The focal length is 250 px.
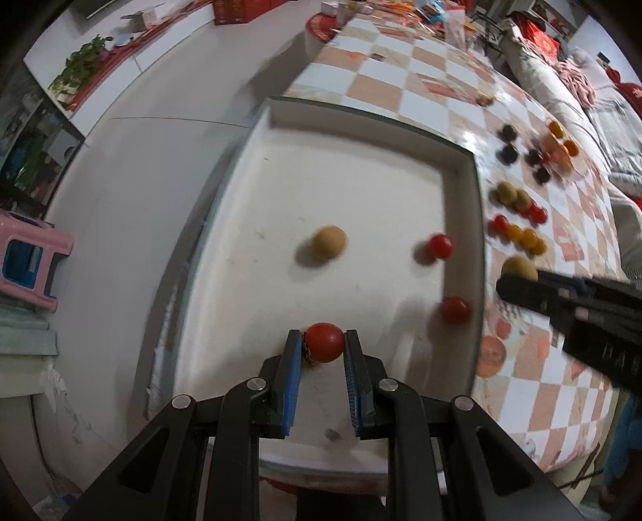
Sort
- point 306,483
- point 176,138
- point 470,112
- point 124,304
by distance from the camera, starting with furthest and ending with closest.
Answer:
point 176,138
point 124,304
point 470,112
point 306,483

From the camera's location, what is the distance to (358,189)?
0.21m

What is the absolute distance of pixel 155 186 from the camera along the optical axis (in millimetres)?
792

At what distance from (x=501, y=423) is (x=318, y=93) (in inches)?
16.72

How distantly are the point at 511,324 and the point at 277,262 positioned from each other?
0.24 meters

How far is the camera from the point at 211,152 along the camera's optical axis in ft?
2.76

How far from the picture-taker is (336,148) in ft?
0.71

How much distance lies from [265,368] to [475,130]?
36.9cm

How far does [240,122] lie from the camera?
0.88 meters

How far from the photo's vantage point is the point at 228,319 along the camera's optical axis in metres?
0.17

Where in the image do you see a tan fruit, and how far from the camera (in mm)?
(325,245), 169 mm

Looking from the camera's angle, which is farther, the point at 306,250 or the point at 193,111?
the point at 193,111

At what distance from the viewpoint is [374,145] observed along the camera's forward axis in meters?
0.22

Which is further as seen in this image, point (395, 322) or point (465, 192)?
point (465, 192)

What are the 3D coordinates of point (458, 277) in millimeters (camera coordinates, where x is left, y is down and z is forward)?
(-120, 4, 198)

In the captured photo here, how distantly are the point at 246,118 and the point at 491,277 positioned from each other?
1088mm

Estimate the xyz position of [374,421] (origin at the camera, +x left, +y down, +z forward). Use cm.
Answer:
(-1.6, 4.6, 6.7)

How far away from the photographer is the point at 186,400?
66mm

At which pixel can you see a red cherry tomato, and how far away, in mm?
(325, 341), 115 mm

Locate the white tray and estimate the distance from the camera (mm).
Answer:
(361, 160), 216 mm
